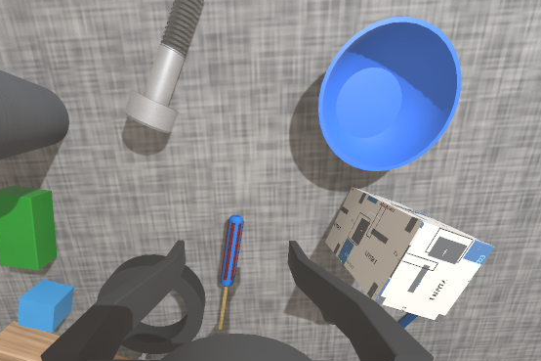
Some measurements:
### For the bowl at 389,94, what's the left/right correction for the gripper? (Unit: m)
0.128 m to the right

### For the bolt at 168,61, what's the left/right correction for the gripper? (Unit: m)
0.050 m to the left

### For the screwdriver, what's the left/right correction for the gripper? (Unit: m)
0.006 m to the left

### For the cup, what's the left/right correction for the gripper? (Unit: m)
0.137 m to the left

### For the box at 404,254, what's the left/right correction for the gripper? (Unit: m)
0.105 m to the right

